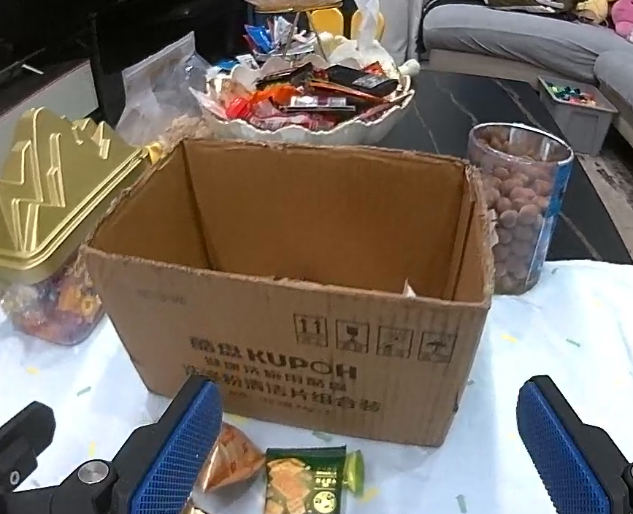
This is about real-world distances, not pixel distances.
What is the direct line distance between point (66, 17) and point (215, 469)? In the real scene, point (66, 17) and point (215, 469) are separated by 74.4 in, point to point.
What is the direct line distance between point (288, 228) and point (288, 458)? In the real scene, point (288, 228) and point (288, 458) are separated by 7.4 in, point to point.
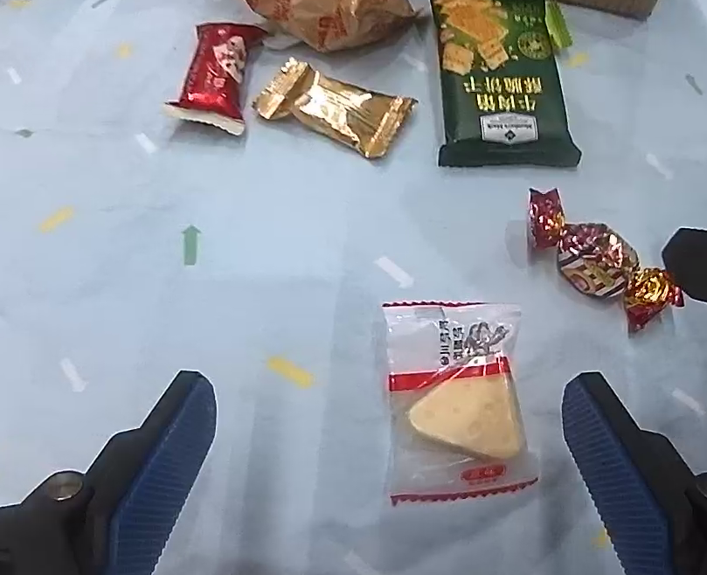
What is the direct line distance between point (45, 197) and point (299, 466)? In the real scene, point (45, 197) and point (299, 466) are separated by 5.8 in, point to point.
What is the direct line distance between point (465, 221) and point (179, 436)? In the real scene, point (465, 221) and point (179, 436) are separated by 4.8 in, point to point.
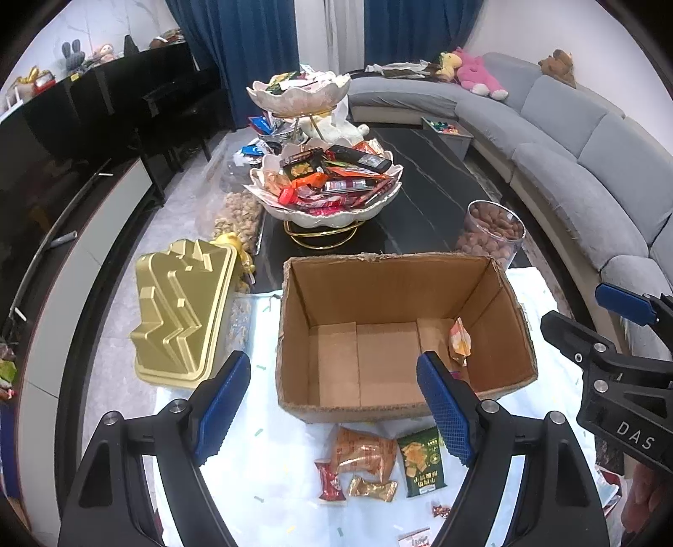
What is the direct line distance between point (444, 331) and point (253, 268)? In the real scene, point (444, 331) and point (253, 268) are separated by 13.3 in, point to point.
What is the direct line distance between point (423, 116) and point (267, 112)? In the real scene, point (423, 116) and point (267, 112) are separated by 50.2 in, point to point.
